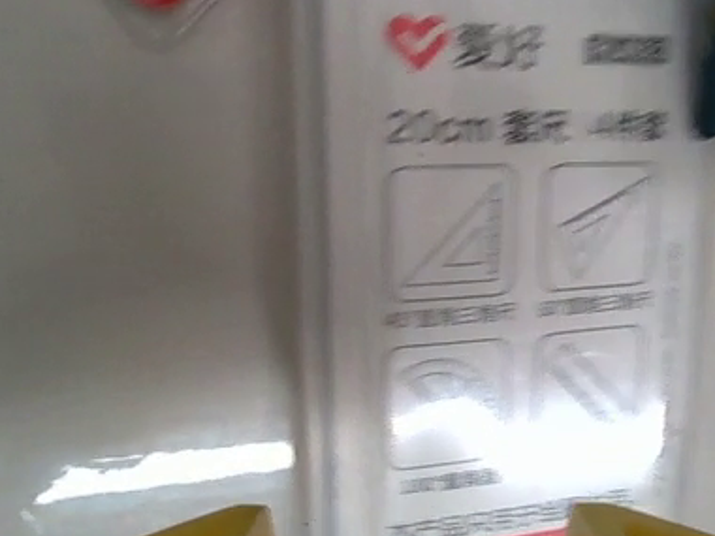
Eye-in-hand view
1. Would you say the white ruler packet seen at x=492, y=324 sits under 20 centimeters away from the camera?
yes
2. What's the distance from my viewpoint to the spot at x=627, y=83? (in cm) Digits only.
14.0
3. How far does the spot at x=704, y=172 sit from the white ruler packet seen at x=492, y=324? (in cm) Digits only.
5.6
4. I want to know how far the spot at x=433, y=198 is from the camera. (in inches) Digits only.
5.3
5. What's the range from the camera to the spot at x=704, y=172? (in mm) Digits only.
149
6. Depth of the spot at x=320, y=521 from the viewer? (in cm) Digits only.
14.4
